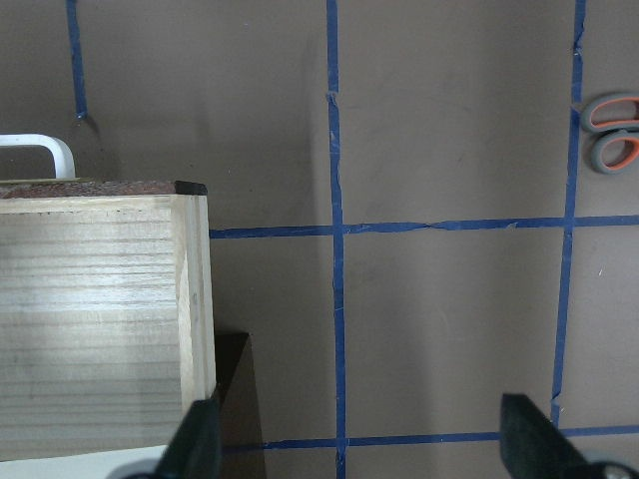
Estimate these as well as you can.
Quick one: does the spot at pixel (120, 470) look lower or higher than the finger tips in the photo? lower
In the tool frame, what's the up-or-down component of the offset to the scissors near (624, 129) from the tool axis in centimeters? up by 13.4 cm
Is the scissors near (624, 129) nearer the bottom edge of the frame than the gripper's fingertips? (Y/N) N
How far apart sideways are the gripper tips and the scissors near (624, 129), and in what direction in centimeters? right by 28.9 cm
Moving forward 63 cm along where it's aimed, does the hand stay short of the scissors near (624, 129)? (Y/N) N
